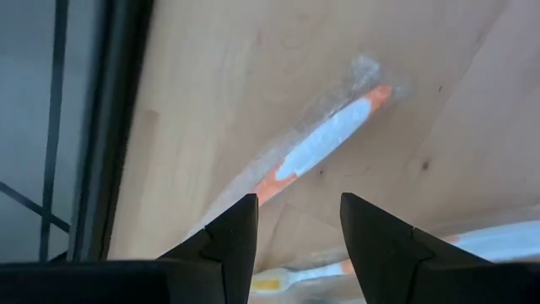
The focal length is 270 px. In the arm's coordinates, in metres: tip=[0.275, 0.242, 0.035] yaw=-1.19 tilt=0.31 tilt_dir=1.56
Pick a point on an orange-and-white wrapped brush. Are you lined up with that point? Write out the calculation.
Orange-and-white wrapped brush: at (325, 144)
Spot straight below the gripper: (312, 174)
Gap right in the image ≈ 0.006 m
Gap up in the image ≈ 0.016 m
Image right, in the arm's axes = (cos(yaw), sin(yaw)) = (cos(-1.19), sin(-1.19)) = (0.372, -0.928)
Image up, in the arm's axes = (-sin(yaw), cos(yaw)) = (0.928, 0.372)
Move = gap right · image right + gap up · image up = 0.006 · (0.372, -0.928) + 0.016 · (0.928, 0.372) = (0.017, 0.000) m
Target = tip + move = (0.275, 0.242) + (0.017, 0.000) = (0.292, 0.242) m
Length of the move = √(0.017² + 0.000²) = 0.017 m
Lined up (within 0.02 m)? 0.017 < 0.02, so yes
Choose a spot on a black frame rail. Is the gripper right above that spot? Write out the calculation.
Black frame rail: at (105, 127)
Spot straight below the gripper: (312, 174)
Gap right in the image ≈ -0.122 m
Gap up in the image ≈ 0.023 m
Image right, in the arm's axes = (cos(yaw), sin(yaw)) = (cos(-1.19), sin(-1.19)) = (0.372, -0.928)
Image up, in the arm's axes = (-sin(yaw), cos(yaw)) = (0.928, 0.372)
Move = gap right · image right + gap up · image up = -0.122 · (0.372, -0.928) + 0.023 · (0.928, 0.372) = (-0.024, 0.122) m
Target = tip + move = (0.275, 0.242) + (-0.024, 0.122) = (0.251, 0.364) m
Length of the move = √((-0.024)² + 0.122²) = 0.124 m
Lined up (within 0.02 m)? 0.124 ≥ 0.02, so no
